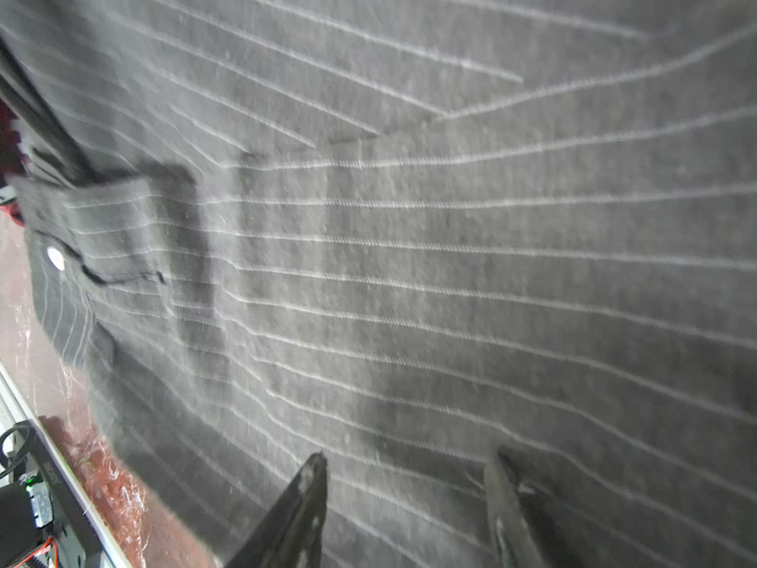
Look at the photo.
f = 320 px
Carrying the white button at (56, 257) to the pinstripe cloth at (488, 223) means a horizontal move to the right in the frame.
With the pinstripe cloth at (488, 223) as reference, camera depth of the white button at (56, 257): farther.
